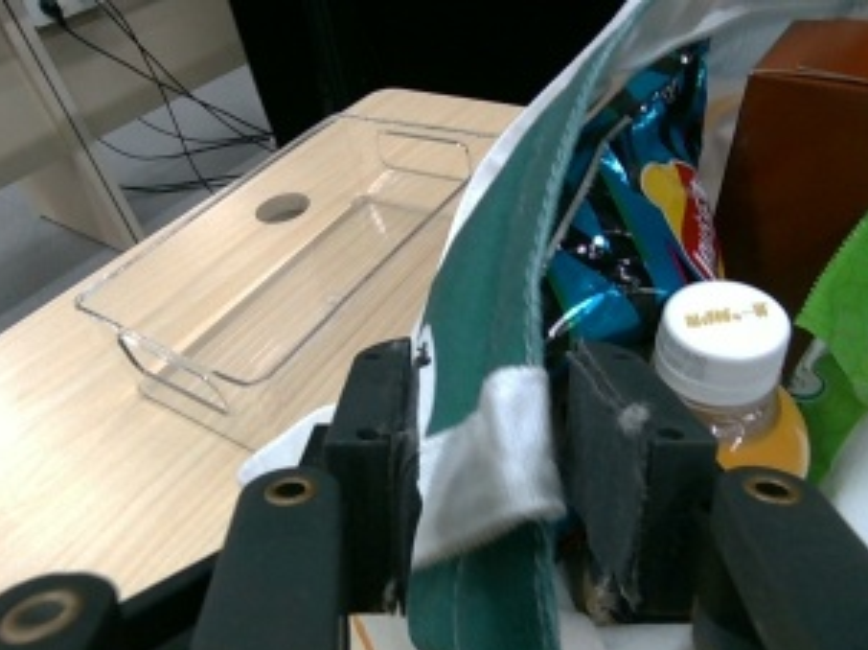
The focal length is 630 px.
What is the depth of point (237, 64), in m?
1.772
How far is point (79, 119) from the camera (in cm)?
148.5
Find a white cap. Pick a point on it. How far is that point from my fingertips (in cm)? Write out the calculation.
Where the fingertips would meet: pixel (495, 387), depth ≈ 11.4 cm
White cap: pixel (722, 329), depth ≈ 15.3 cm
Forward = object depth - fingertip depth = 15.3 - 11.4 = 3.9 cm
Right of the fingertips ≈ 5.9 cm
Down from the fingertips ≈ -1.2 cm
Straight-line distance = √(forward² + right² + down²) = √(3.9² + 5.9² + (-1.2)²) = 7.2 cm
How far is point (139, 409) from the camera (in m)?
0.397
